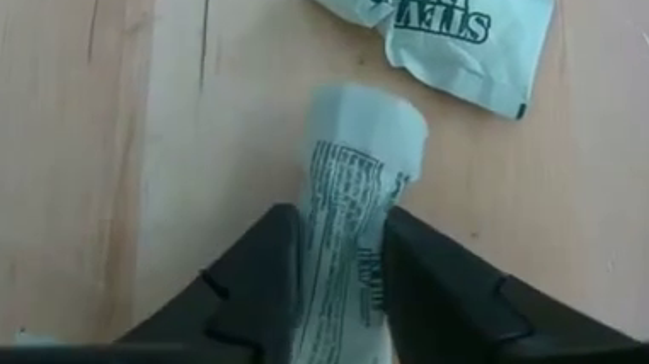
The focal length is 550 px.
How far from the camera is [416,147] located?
110 millimetres

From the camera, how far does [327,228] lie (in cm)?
10.2

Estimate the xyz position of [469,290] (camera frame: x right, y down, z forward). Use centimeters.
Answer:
(1.9, 1.4, 7.4)

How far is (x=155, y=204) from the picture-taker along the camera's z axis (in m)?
0.108

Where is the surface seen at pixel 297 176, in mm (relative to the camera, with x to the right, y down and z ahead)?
(-6, -1, 112)

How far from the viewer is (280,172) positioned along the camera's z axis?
0.111m

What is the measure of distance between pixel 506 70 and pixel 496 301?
2.35 inches

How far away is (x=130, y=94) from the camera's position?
0.109m

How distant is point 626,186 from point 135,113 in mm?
103

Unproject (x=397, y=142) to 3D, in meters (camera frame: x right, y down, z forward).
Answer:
(0.014, -0.008, 0.106)

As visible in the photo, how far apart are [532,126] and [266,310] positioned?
7.7 cm

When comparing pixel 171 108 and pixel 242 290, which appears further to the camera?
pixel 171 108

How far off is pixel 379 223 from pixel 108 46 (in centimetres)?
6.5

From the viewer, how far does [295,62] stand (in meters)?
0.114

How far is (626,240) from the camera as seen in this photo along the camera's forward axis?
0.119m

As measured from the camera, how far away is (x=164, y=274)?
0.107 metres

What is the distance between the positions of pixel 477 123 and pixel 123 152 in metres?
0.073

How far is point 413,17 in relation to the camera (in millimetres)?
115

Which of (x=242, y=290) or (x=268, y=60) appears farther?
(x=268, y=60)

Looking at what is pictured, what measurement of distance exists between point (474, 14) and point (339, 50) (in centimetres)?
2.8
